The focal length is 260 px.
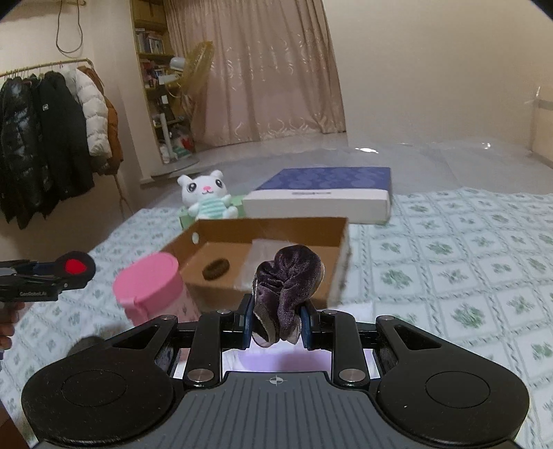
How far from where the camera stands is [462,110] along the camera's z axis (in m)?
0.991

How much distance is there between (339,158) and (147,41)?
6.845 feet

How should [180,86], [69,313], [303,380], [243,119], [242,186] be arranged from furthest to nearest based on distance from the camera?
[243,119] → [180,86] → [242,186] → [69,313] → [303,380]

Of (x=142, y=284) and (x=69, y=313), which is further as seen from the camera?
(x=69, y=313)

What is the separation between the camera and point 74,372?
0.161ft

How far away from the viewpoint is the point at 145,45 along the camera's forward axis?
62.21 inches

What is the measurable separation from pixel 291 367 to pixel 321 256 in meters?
0.279

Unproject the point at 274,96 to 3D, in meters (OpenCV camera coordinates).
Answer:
(-0.012, -1.179, 1.911)

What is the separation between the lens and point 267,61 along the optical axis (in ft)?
5.780

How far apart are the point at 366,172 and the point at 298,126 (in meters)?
1.532

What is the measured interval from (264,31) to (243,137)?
995mm

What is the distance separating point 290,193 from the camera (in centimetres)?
62.4

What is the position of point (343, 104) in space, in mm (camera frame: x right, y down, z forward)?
(349, -696, 1186)

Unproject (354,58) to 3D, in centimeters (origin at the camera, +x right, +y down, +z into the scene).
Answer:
(39.6, -91.5, 103.6)

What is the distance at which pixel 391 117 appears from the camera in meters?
1.147

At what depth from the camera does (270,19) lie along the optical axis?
1.545 m

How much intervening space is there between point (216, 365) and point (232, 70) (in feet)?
7.774

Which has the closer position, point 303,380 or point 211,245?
point 303,380

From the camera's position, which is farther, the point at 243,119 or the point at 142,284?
the point at 243,119

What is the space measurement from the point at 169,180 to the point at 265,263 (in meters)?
1.719

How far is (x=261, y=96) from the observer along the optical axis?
6.308 feet

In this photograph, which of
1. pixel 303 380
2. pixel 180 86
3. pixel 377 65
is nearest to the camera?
pixel 303 380

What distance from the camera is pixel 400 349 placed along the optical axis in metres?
0.070
